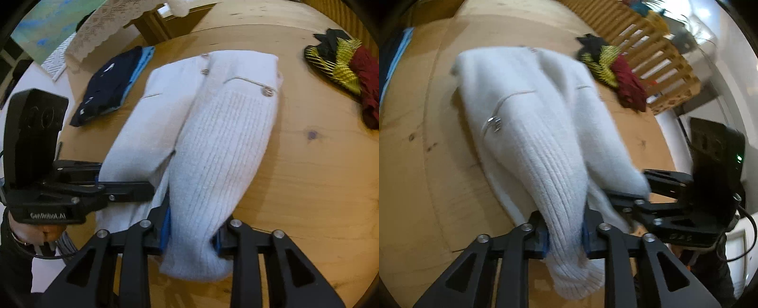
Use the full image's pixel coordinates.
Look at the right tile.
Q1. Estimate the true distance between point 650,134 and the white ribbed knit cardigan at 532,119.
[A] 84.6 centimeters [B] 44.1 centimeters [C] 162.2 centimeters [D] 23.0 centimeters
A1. B

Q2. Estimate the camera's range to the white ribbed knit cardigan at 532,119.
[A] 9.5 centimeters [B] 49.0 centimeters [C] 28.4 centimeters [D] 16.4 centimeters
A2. A

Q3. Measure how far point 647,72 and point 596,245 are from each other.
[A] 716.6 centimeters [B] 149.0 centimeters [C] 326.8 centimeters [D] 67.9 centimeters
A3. D

